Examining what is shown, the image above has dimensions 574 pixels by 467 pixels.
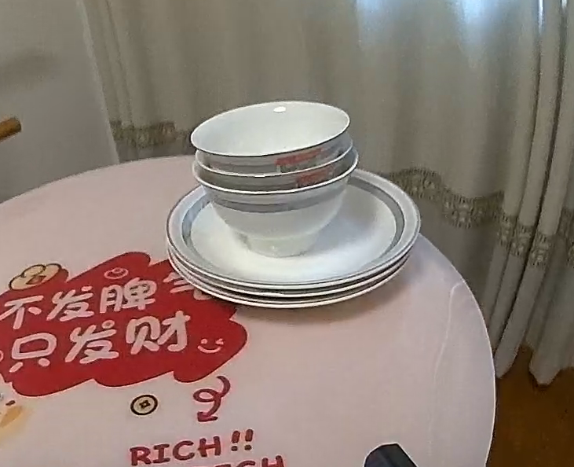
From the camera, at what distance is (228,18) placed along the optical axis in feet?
4.175

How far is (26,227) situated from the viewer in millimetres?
509

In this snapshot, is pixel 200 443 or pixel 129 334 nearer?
pixel 200 443

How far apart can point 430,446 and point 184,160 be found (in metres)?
0.482

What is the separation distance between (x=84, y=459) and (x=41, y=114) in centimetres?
175.7

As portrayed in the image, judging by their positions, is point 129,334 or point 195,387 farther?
point 129,334

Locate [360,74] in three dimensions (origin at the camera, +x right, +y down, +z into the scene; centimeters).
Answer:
(19.4, -38.9, 115.0)

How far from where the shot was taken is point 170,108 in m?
1.592

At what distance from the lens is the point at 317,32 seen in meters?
1.181

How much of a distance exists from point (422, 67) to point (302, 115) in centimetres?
79.5

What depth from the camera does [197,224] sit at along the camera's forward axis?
418 mm

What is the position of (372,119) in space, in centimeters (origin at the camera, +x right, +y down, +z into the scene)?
(21.9, -28.1, 117.8)

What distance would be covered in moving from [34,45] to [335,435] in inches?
71.78

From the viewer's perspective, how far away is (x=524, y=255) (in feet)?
3.274

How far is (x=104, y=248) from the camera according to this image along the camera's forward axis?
458mm

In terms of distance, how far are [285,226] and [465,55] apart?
811mm

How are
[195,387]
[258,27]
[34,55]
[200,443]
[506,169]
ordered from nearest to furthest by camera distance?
1. [200,443]
2. [195,387]
3. [506,169]
4. [258,27]
5. [34,55]

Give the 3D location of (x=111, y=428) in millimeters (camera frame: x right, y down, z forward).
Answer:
(-107, 121, 272)

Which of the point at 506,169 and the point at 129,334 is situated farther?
the point at 506,169

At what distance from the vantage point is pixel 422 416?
28.1cm

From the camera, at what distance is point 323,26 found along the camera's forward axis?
1168 millimetres

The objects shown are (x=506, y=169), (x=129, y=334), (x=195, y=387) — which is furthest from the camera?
(x=506, y=169)

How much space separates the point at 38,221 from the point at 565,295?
1.088 meters
